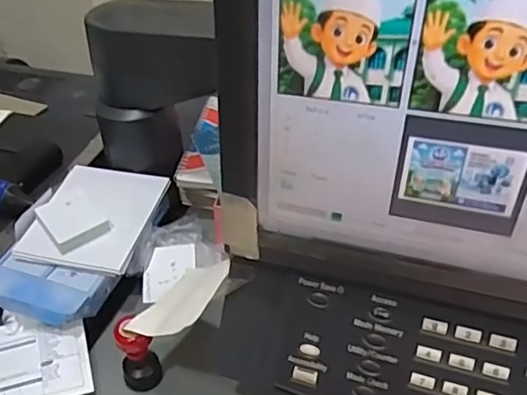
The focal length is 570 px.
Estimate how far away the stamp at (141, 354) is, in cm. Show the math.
Edge pixels: (129, 315), (147, 391)
Real size ≈ 7.4 cm
Size in the image = √((147 - 129)² + (391 - 315)²) = 78 px
Distance from the camera = focal length · real size / size in the image = 570 · 7.4 / 78 = 54.1 cm
